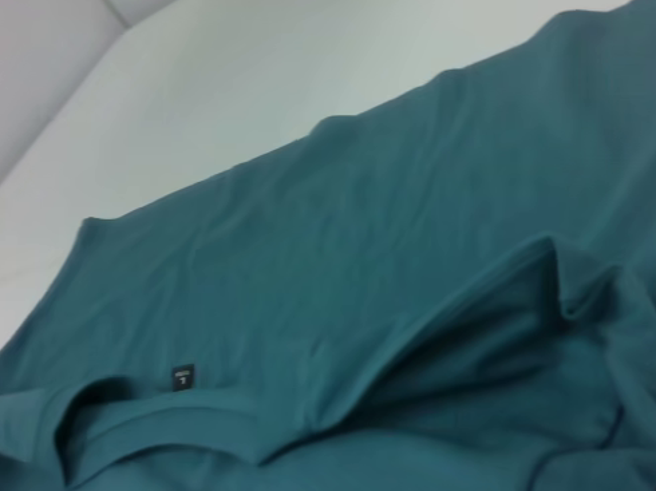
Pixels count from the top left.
Which is the far one, the spot at (170, 38) or the spot at (315, 344)? Return JSON.
Answer: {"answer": "spot at (170, 38)"}
What is the true 3D distance from the spot at (109, 236) to the spot at (257, 38), in centimeters? Return JSON.
Answer: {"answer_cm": 32.2}
camera to the spot at (143, 146) distance pls
I need it in centimeters. Return JSON.
Answer: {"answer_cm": 82.4}
